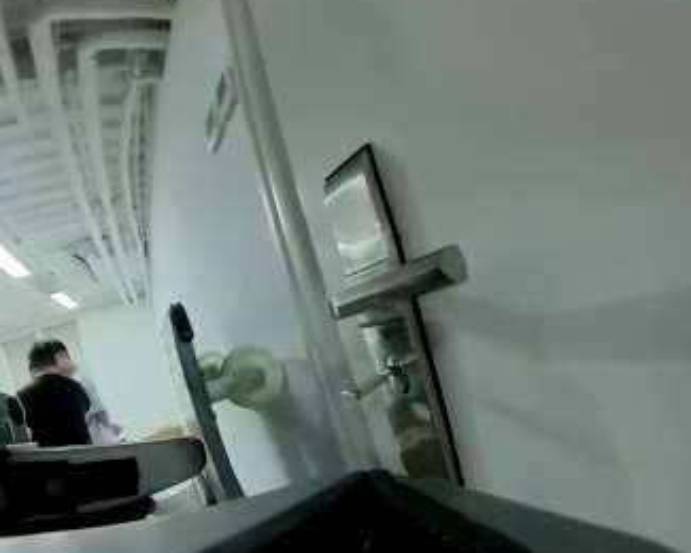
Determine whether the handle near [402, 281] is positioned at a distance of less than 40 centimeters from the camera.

yep

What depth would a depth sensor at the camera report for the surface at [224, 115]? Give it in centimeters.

60.2 centimeters

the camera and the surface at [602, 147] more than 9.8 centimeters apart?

yep

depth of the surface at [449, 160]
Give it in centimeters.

21.4 centimeters

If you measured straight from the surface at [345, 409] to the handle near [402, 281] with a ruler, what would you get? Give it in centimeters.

28.6 centimeters

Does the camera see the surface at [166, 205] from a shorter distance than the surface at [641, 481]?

nope

